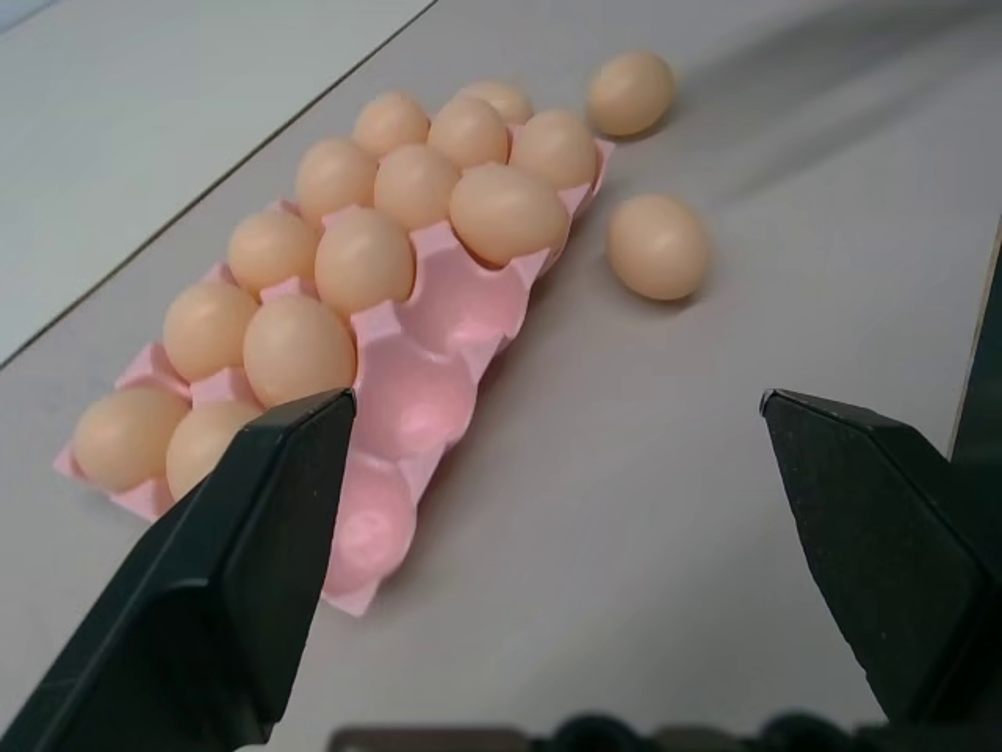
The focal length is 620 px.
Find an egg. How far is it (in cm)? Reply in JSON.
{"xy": [122, 431], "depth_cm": 19.9}
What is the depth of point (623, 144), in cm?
31.2
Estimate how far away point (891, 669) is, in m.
0.07
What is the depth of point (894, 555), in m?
0.07
